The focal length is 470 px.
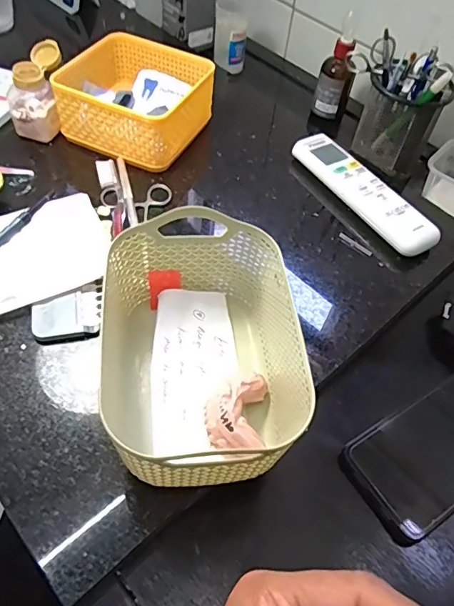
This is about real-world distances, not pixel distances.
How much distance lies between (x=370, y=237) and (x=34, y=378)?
0.32 m

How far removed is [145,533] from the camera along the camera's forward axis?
288 millimetres

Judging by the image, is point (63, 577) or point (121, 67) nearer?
point (63, 577)

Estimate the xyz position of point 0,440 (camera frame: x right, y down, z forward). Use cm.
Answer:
(-15.0, 9.1, 31.3)

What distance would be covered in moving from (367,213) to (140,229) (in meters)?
0.23

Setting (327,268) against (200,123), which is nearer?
(327,268)

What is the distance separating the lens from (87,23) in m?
0.70

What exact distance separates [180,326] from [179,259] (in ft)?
0.17

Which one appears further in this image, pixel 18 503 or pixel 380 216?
pixel 380 216

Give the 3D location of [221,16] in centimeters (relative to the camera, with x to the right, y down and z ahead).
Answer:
(-0.7, -37.9, 62.7)

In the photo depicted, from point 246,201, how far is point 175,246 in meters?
0.15

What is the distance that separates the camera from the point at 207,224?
340 millimetres

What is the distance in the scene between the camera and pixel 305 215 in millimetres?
470

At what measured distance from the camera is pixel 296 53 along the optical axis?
72.2 cm

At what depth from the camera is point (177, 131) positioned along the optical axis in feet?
1.58

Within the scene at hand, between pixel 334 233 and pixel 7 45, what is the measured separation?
56.3 cm

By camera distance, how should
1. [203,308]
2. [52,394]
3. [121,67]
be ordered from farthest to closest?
1. [121,67]
2. [203,308]
3. [52,394]

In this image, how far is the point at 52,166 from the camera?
495 mm

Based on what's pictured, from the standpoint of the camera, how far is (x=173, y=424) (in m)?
0.33

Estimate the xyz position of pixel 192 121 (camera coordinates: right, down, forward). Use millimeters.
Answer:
(-37, -192, 500)

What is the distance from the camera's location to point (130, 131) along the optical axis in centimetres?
45.8

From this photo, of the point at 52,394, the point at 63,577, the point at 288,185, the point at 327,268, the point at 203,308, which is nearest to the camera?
the point at 63,577

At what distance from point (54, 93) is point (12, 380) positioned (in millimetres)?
287
